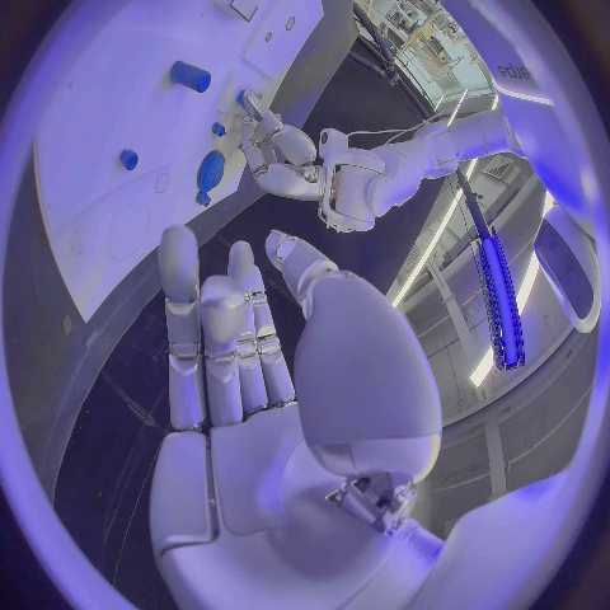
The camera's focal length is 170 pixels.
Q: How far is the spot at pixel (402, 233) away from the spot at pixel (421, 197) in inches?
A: 12.0 in
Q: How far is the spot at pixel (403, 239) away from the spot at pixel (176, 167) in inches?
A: 55.3 in
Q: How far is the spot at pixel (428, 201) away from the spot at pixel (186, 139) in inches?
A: 62.7 in
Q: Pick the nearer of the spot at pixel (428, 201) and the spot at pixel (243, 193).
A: the spot at pixel (243, 193)
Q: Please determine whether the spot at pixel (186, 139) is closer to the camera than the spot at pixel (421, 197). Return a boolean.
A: true
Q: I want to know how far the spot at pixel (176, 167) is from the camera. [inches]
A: 6.2 in
